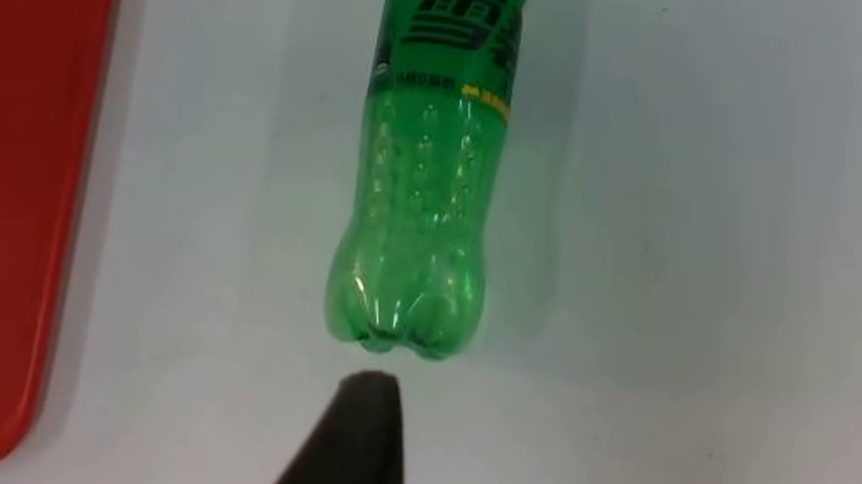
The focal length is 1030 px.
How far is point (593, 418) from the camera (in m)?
0.422
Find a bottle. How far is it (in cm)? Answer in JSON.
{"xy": [408, 267], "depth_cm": 39.4}
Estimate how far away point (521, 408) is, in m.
0.426
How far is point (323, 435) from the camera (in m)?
0.099
